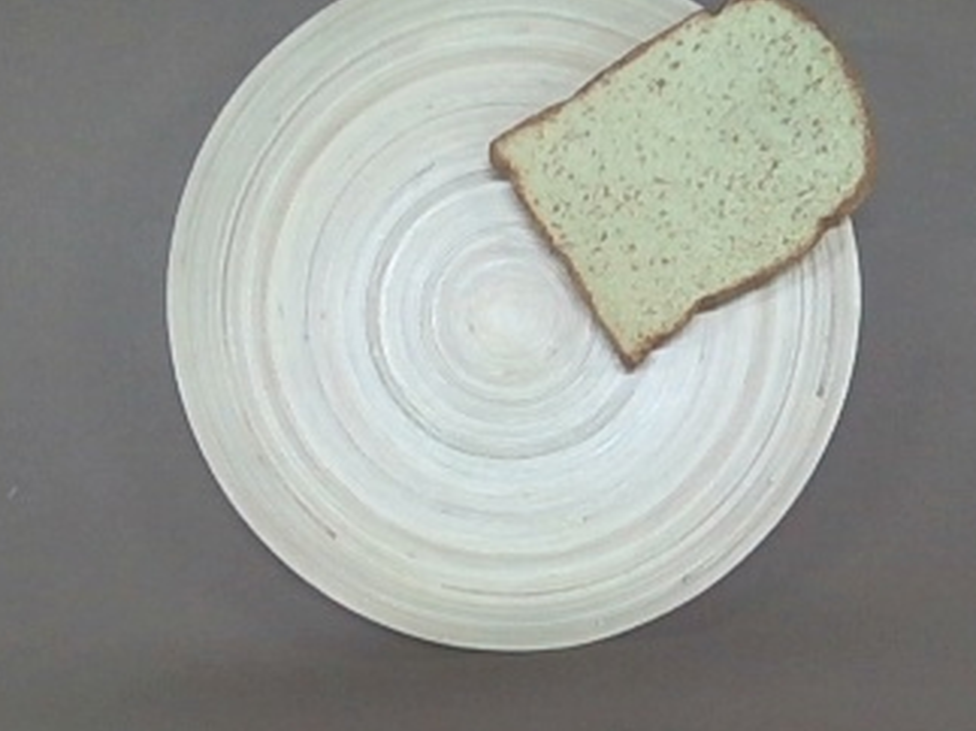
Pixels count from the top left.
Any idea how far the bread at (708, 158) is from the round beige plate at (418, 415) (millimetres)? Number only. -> 170
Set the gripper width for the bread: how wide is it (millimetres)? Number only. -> 140
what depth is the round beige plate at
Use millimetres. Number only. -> 539
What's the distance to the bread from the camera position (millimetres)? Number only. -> 494
